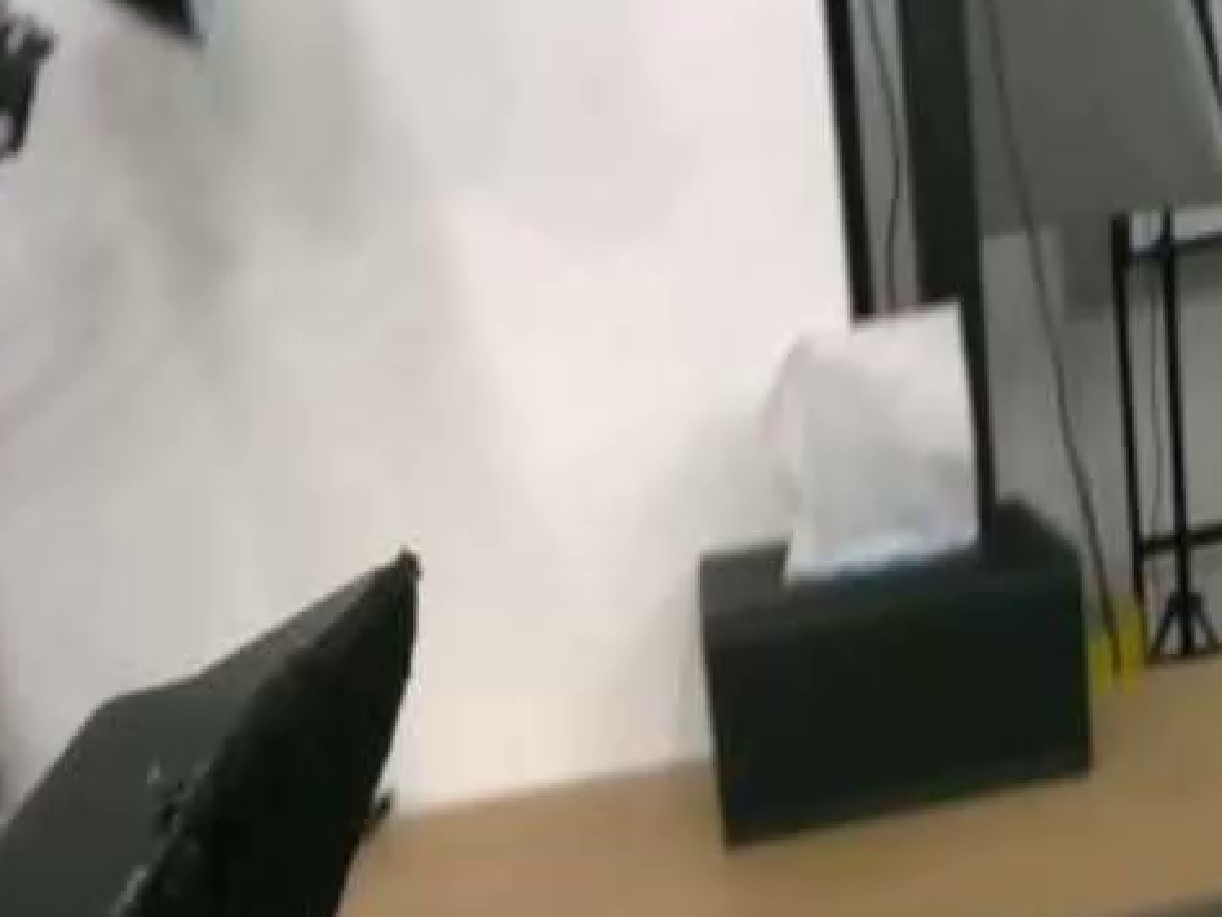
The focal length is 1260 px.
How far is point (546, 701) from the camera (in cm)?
77.9
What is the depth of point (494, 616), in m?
0.766
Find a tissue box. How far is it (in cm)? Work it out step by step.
Position in the image: (931, 680)
Edges: (712, 702), (1084, 637)
Size in pixels = sqrt((1084 - 712)^2 + (702 - 637)^2) = 378 px
True size ≈ 19.6 cm
Depth = focal length * true size / size in pixels = 1260 * 19.6 / 378 = 65.3 cm
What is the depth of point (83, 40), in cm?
69.3
